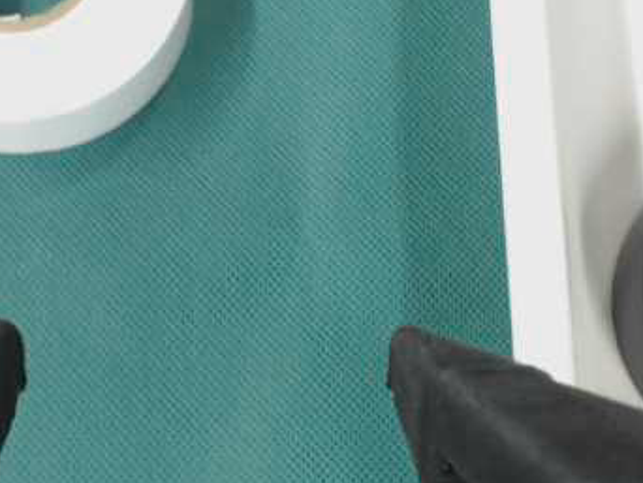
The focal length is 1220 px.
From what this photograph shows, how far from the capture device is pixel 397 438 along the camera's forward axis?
0.253 meters

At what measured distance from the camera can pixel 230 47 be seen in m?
0.277

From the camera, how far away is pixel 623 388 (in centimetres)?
25.8

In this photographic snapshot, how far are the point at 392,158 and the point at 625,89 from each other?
5.4 cm

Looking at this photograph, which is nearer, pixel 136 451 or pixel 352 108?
pixel 136 451

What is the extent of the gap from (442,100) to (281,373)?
0.072 m

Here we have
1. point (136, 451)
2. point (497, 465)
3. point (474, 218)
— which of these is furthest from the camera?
point (474, 218)

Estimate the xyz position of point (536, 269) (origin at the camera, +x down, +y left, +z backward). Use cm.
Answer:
(0.5, -3.9, -22.4)

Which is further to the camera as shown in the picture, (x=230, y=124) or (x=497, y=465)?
(x=230, y=124)

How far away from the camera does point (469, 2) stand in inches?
11.19

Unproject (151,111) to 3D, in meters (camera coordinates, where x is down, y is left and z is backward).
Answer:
(-0.029, 0.038, -0.271)

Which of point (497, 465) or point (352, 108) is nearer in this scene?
point (497, 465)

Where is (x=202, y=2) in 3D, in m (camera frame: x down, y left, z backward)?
(-0.054, 0.027, -0.279)

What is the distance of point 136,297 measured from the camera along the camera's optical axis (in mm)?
257

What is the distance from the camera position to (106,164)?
266mm

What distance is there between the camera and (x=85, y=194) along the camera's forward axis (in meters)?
0.263

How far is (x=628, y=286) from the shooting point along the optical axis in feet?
0.834

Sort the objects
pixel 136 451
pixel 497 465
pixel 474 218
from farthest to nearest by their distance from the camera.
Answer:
pixel 474 218, pixel 136 451, pixel 497 465

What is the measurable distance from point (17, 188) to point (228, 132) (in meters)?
0.048

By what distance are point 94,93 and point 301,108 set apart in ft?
0.157

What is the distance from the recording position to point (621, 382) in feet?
0.848

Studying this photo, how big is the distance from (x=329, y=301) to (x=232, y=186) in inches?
1.30

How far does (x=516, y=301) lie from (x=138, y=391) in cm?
8.1
